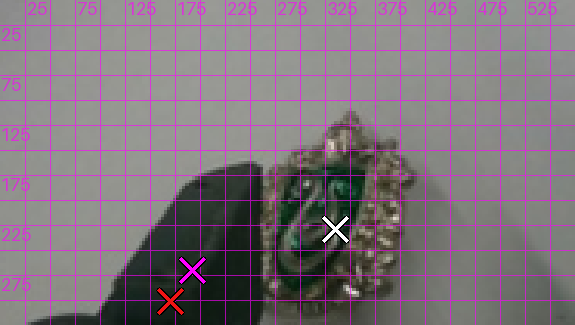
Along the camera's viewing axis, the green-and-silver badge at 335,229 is 12 cm out.
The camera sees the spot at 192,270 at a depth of 7 cm.
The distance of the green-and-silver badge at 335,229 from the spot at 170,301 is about 5 cm.
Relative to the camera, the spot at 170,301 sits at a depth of 7 cm.
